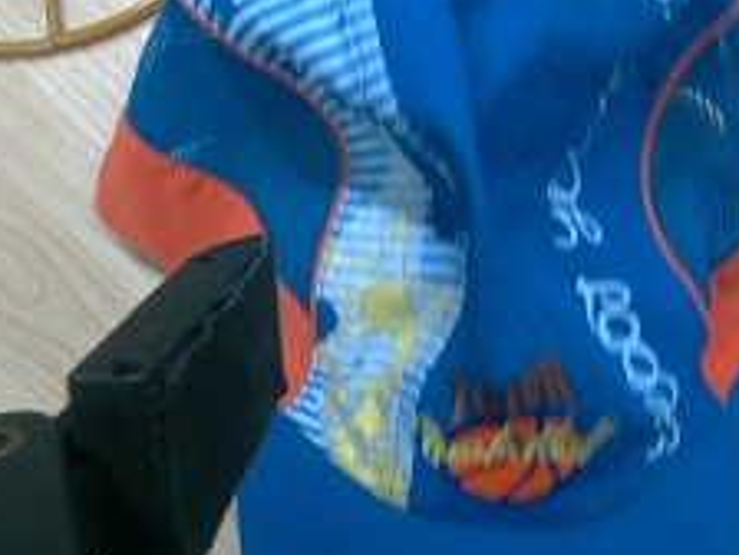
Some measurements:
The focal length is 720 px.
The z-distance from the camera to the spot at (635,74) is 15.4 centimetres.
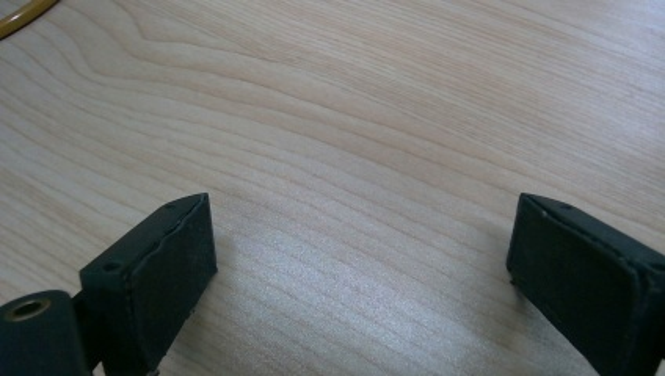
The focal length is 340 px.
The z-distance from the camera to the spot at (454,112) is 12.7 centimetres.
